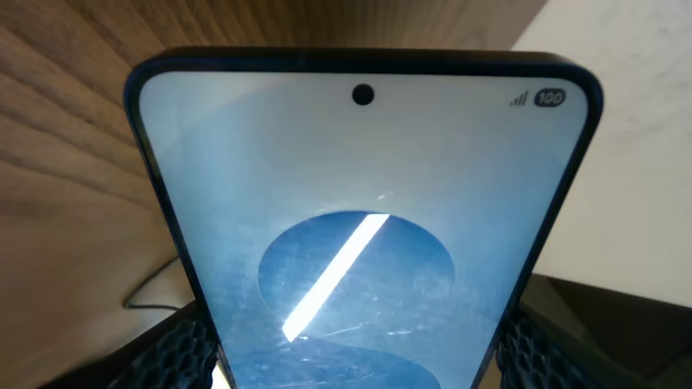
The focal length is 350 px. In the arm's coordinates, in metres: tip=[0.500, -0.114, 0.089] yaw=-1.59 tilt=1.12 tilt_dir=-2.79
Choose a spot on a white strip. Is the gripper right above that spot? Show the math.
White strip: at (306, 309)
Going straight down, the gripper lands at: (345, 319)
Error right in the image ~ -0.003 m
Error up in the image ~ 0.015 m
Image right, in the arm's axes = (cos(yaw), sin(yaw)) = (cos(-1.59), sin(-1.59)) = (-0.019, -1.000)
Image up, in the arm's axes = (-sin(yaw), cos(yaw)) = (1.000, -0.019)
Move = error right * image right + error up * image up = -0.003 * (-0.019, -1.000) + 0.015 * (1.000, -0.019) = (0.015, 0.003) m
Goal = tip + move = (0.500, -0.114) + (0.015, 0.003) = (0.515, -0.111) m
Length of the move = sqrt(0.015**2 + 0.003**2) = 0.015 m
Lined up (within 0.02 m)? 0.015 < 0.02, so yes
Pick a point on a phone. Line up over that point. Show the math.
Phone: at (363, 169)
Going straight down, the gripper lands at: (345, 319)
Error right in the image ~ 0.023 m
Error up in the image ~ 0.039 m
Image right, in the arm's axes = (cos(yaw), sin(yaw)) = (cos(-1.59), sin(-1.59)) = (-0.019, -1.000)
Image up, in the arm's axes = (-sin(yaw), cos(yaw)) = (1.000, -0.019)
Move = error right * image right + error up * image up = 0.023 * (-0.019, -1.000) + 0.039 * (1.000, -0.019) = (0.039, -0.024) m
Goal = tip + move = (0.500, -0.114) + (0.039, -0.024) = (0.539, -0.138) m
Length of the move = sqrt(0.039**2 + (-0.024)**2) = 0.046 m
Lined up to begin with (within 0.02 m)? 0.046 >= 0.02, so no
